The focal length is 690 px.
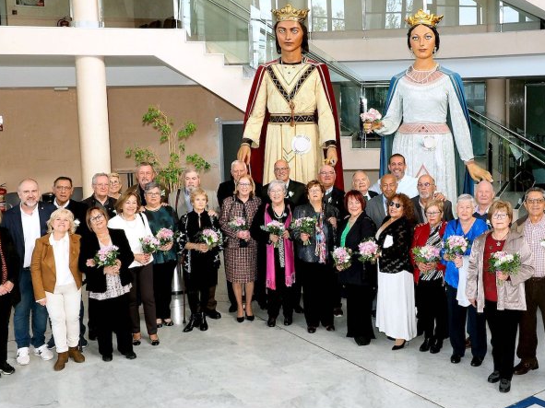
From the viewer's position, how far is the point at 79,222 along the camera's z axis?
6.33 m

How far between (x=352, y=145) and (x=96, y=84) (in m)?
3.74

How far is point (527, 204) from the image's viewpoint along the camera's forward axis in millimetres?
5255

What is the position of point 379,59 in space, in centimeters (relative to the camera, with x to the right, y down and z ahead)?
(192, -260, 1229)

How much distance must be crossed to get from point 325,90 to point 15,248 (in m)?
3.74

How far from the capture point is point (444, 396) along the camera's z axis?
510 cm

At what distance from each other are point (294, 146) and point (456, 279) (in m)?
2.79

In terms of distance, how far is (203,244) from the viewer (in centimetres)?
671

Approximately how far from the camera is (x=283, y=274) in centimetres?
692

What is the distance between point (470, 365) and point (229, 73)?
581cm

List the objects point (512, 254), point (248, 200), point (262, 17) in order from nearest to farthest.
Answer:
point (512, 254) < point (248, 200) < point (262, 17)

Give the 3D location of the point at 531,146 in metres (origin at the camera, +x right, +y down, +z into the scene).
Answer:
(4.19, -0.93, 10.90)

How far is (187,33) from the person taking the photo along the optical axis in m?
10.1

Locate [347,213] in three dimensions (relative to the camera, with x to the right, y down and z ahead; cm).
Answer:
(73, 9, 669)

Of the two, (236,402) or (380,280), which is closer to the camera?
(236,402)

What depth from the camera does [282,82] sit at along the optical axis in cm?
778

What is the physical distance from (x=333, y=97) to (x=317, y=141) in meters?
0.54

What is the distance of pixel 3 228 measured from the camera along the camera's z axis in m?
5.80

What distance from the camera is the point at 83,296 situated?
8641 mm

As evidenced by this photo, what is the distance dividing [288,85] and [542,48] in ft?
18.9

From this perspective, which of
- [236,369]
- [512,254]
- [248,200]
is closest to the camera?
[512,254]

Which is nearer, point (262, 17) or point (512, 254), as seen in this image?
point (512, 254)

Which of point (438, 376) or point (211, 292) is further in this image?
point (211, 292)
